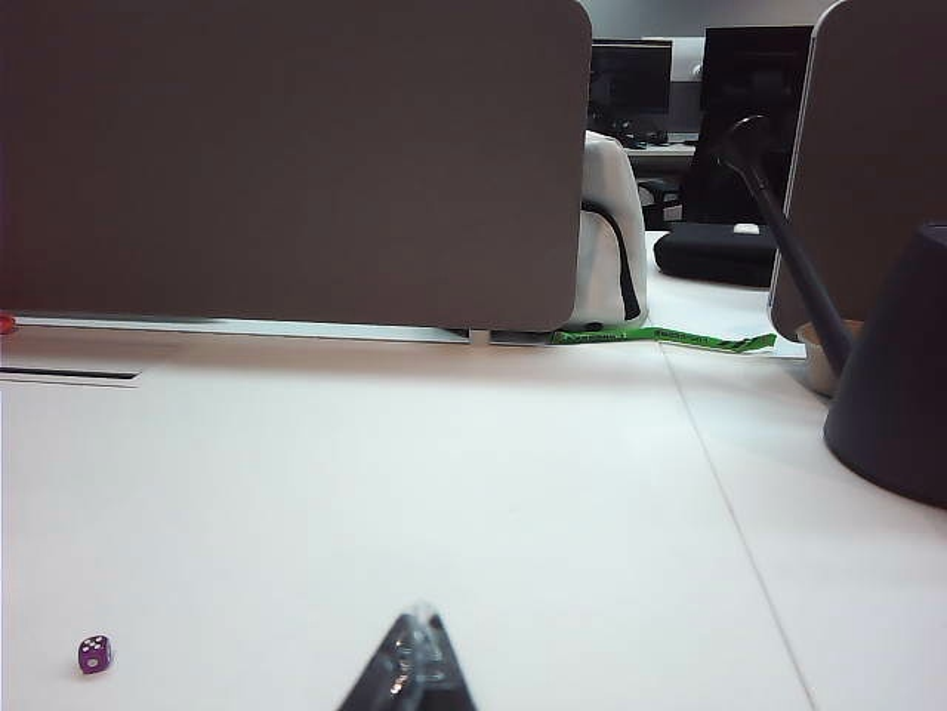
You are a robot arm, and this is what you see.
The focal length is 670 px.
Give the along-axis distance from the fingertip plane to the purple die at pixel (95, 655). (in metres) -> 0.130 metres from the fingertips.
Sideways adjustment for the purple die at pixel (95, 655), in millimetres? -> Around 175 millimetres left.
